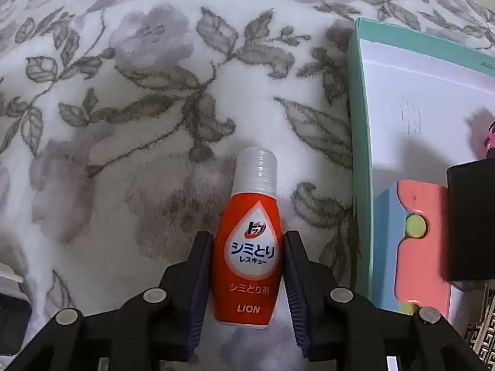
<question>Turn this picture through a half turn: is the pink watch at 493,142 then on the left or right of it?</question>
<answer>left</answer>
<question>To drag the pink watch away from the bottle at 248,241, should I pull it leftward in the picture?</question>
<answer>no</answer>
